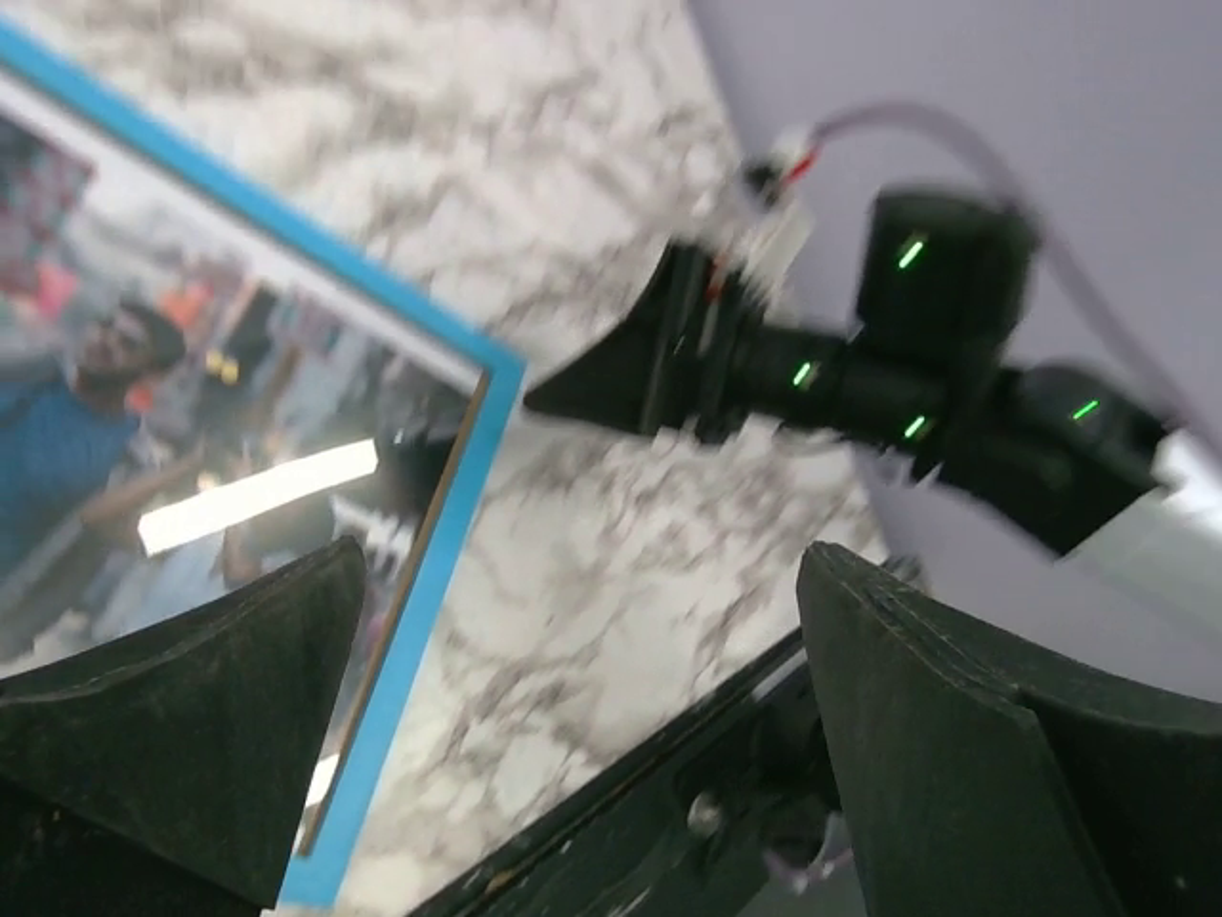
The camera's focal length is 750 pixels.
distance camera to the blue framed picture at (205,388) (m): 0.388
